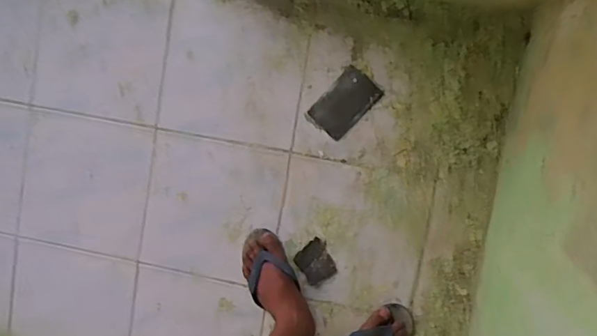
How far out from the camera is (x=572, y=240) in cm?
62.2

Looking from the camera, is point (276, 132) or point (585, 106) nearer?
point (585, 106)

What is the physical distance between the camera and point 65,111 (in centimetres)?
107.1

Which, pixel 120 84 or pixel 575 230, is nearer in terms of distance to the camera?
pixel 575 230

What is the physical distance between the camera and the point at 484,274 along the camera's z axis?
100.1 centimetres

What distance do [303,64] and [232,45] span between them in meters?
0.149

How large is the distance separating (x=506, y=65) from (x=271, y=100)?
46.0 centimetres

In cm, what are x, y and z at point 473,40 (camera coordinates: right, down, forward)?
(33.3, -24.3, 97.3)

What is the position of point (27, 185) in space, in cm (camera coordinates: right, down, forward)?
(-58.5, 3.8, 110.2)

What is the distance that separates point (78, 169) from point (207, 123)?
11.53 inches

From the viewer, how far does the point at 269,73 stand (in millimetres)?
1033

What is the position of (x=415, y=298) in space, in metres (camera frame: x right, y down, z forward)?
(0.241, 0.270, 1.056)

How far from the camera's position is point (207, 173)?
3.521ft

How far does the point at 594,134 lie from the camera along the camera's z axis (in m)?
0.608

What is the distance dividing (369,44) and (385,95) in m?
0.104

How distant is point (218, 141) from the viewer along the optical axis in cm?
106.9

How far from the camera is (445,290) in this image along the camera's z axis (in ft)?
3.420

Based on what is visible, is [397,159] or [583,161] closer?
[583,161]

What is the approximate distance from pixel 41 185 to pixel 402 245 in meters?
0.780

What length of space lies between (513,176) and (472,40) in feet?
0.888

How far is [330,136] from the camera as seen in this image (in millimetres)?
1040
